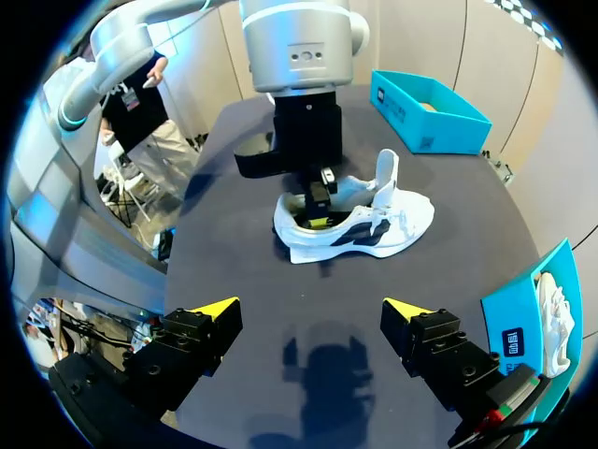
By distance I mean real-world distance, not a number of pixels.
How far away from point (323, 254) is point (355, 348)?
166mm

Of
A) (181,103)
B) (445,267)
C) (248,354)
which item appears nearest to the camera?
(248,354)

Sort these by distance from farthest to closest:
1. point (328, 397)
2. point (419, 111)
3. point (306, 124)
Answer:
point (419, 111), point (328, 397), point (306, 124)

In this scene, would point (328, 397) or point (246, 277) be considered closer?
point (328, 397)

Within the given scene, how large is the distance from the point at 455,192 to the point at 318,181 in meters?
0.41

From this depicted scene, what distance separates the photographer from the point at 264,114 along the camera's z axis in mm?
642

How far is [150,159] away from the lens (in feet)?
3.16

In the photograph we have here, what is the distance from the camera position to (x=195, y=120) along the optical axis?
173.0 cm

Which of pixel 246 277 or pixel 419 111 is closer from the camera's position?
pixel 246 277

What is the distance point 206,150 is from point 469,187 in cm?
81.8

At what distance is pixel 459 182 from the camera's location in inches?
16.03

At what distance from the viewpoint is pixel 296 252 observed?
0.33 meters

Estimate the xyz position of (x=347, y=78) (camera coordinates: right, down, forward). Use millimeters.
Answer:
(30, -130, 130)

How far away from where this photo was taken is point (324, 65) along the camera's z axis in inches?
4.46

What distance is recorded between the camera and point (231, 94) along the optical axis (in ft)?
5.21

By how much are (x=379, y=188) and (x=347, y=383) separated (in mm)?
309

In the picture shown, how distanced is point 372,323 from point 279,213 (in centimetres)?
22.3

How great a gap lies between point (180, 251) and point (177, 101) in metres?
2.17

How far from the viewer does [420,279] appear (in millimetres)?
306

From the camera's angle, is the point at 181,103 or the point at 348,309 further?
the point at 181,103

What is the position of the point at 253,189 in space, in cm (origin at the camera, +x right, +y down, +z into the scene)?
(-13.7, -9.5, 44.2)

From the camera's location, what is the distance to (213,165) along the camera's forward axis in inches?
20.21

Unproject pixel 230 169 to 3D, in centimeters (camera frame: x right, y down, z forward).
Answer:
(-22.4, -16.6, 49.1)
